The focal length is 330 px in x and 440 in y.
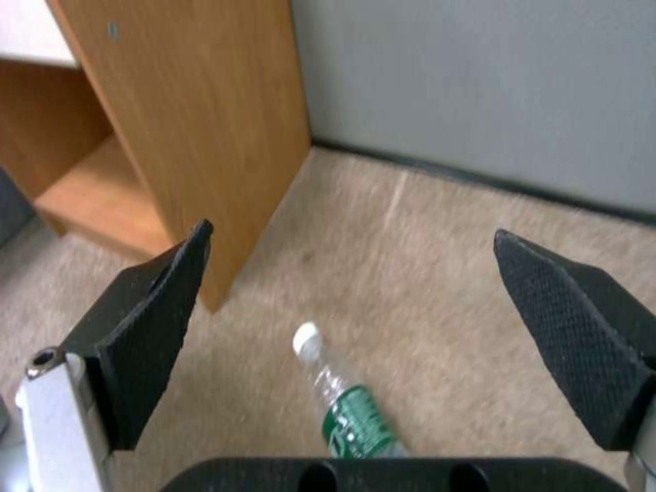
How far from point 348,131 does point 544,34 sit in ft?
0.944

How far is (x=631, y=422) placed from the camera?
71 mm

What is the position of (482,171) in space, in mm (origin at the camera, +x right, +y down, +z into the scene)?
(225, -82, 487)

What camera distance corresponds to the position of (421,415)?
0.332m

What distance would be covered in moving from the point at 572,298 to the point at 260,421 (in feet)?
1.084

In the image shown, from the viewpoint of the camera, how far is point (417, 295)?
0.411 meters

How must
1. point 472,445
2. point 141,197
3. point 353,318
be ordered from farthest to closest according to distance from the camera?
point 141,197
point 353,318
point 472,445

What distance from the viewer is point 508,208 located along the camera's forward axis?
46.7cm

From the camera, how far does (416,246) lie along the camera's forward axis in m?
0.455

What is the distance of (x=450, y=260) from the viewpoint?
0.431 meters

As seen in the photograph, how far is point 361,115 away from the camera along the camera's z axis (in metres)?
0.535

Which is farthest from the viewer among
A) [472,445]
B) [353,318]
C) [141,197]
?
[141,197]

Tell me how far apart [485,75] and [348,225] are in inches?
9.12

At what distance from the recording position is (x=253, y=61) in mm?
438

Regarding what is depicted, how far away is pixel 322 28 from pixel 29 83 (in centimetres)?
46.5

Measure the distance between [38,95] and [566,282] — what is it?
2.350ft

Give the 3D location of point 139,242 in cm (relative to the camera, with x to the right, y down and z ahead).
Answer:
(-25.6, -0.4, 45.0)

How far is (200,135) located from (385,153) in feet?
0.975

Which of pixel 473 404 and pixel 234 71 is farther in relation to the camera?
pixel 234 71

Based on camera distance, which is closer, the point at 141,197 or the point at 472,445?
the point at 472,445

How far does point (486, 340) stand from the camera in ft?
1.195

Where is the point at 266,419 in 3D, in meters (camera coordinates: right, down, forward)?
(-0.066, 0.139, 0.355)

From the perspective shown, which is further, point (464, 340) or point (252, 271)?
point (252, 271)
